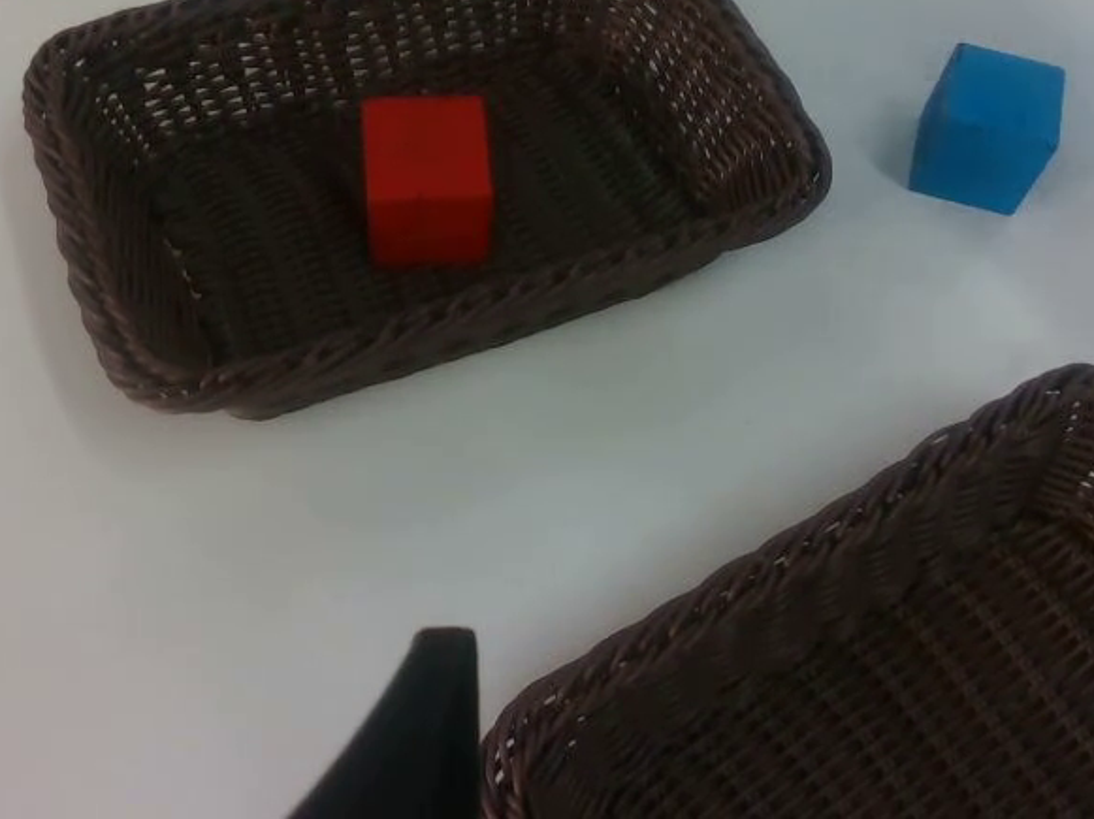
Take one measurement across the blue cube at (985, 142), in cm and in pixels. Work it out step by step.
Actual size ≈ 6.9 cm
Endpoints: (969, 206), (1008, 53)
Size in the image = √((1008 - 969)² + (206 - 53)²) = 158 px
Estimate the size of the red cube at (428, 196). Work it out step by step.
Actual size ≈ 6.8 cm
Endpoints: (425, 97), (431, 264)
Size in the image = √((431 - 425)² + (264 - 97)²) = 167 px
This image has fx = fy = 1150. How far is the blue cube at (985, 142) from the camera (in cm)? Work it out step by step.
Distance from the camera = focal length × actual size / size in the image = 1150 × 6.9 / 158 = 50.2 cm
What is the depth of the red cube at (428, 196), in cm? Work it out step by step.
Distance from the camera = focal length × actual size / size in the image = 1150 × 6.8 / 167 = 46.8 cm
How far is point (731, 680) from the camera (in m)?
0.402
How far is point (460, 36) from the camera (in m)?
0.534
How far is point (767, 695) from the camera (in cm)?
41.3
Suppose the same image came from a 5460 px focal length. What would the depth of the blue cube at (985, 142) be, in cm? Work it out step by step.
Distance from the camera = focal length × actual size / size in the image = 5460 × 6.9 / 158 = 238.4 cm
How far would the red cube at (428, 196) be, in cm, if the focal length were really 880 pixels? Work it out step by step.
Distance from the camera = focal length × actual size / size in the image = 880 × 6.8 / 167 = 35.8 cm
